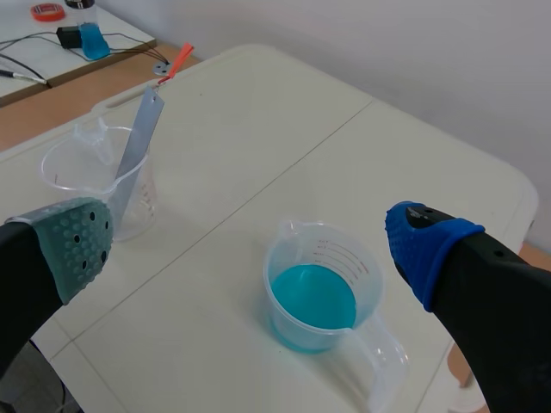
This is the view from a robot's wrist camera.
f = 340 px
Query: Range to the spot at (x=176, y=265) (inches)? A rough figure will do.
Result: Its depth is about 13 in.
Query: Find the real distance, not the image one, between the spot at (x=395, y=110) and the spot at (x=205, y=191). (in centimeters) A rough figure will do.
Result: Around 34 cm, point to point.
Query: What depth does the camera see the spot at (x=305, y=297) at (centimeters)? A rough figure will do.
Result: Approximately 32 cm.
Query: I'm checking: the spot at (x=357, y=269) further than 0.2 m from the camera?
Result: Yes
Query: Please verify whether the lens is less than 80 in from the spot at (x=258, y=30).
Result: Yes
